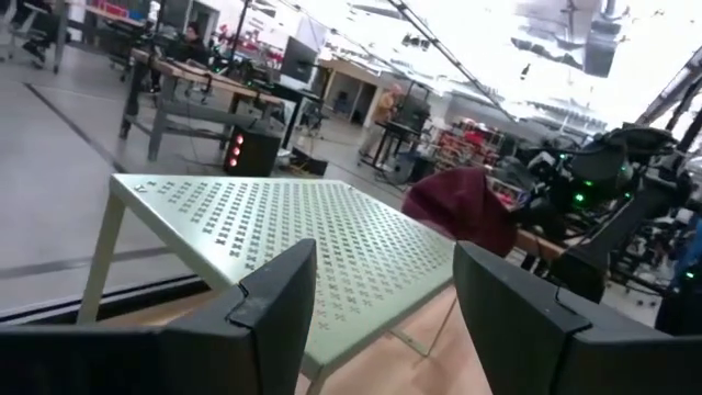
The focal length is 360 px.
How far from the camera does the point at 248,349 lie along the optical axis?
0.182ft

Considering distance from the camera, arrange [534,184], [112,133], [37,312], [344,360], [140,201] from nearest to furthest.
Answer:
[344,360], [140,201], [37,312], [534,184], [112,133]

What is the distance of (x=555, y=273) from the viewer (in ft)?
2.195

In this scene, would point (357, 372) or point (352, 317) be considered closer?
point (352, 317)

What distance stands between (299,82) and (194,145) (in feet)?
4.978

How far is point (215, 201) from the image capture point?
31.9 centimetres

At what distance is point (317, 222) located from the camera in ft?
1.197

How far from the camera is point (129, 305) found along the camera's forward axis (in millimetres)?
371

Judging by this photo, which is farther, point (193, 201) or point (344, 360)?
point (193, 201)

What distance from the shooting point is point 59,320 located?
1.022 ft

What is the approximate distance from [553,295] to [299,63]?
15.398ft

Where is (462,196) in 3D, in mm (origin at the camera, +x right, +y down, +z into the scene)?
(202, -7, 660)

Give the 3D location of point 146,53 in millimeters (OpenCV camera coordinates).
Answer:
(-1867, -1329, 3174)

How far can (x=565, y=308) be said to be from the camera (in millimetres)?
64

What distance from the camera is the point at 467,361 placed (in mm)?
503

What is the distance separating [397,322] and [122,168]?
3267mm

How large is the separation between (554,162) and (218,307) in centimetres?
63.7
